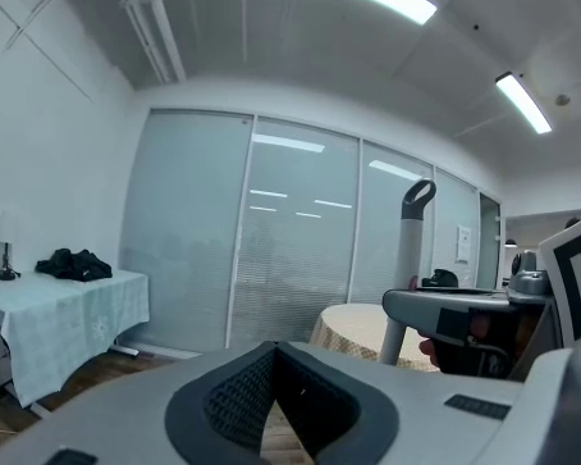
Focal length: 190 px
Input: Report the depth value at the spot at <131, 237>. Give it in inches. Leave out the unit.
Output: 54.9
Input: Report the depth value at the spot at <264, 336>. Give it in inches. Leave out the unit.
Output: 62.8
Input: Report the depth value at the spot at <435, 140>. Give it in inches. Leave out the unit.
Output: 86.1
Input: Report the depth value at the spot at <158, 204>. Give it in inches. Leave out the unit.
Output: 58.0
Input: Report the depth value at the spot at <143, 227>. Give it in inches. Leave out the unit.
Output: 56.3
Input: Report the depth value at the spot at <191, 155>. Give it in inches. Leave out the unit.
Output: 61.6
